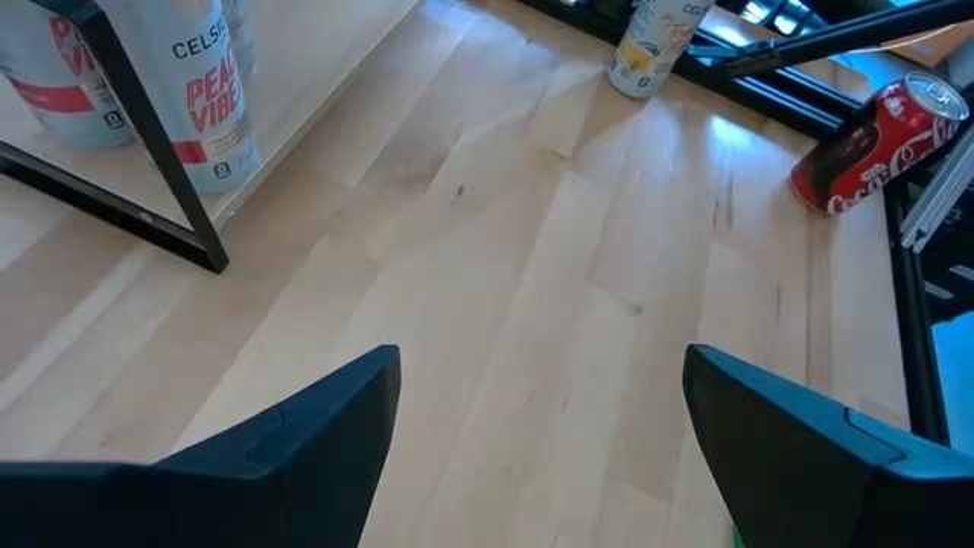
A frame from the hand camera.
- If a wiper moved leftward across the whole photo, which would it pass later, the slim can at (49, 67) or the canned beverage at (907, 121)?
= the slim can
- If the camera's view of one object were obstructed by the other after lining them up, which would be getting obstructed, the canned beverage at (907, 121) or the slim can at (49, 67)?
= the canned beverage
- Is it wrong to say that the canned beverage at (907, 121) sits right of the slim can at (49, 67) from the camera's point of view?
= no
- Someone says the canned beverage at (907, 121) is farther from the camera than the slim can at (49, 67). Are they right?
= yes
